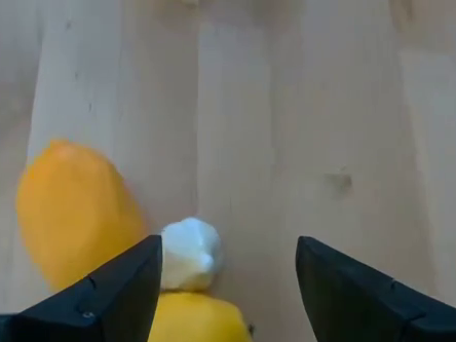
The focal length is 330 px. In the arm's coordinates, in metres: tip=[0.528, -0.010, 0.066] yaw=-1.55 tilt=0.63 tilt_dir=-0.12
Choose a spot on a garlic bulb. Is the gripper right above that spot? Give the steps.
Garlic bulb: at (189, 255)
Going straight down, the gripper lands at: (213, 257)
Gap right in the image ≈ -0.011 m
Gap up in the image ≈ 0.001 m
Image right, in the arm's axes = (cos(yaw), sin(yaw)) = (cos(-1.55), sin(-1.55)) = (0.021, -1.000)
Image up, in the arm's axes = (-sin(yaw), cos(yaw)) = (1.000, 0.021)
Move = gap right × image right + gap up × image up = -0.011 × (0.021, -1.000) + 0.001 × (1.000, 0.021) = (0.001, 0.011) m
New position = tip + move = (0.528, -0.010) + (0.001, 0.011) = (0.529, 0.001) m
Distance to move = √(0.001² + 0.011²) = 0.011 m
Lined up (within 0.02 m)? 0.011 < 0.02, so yes
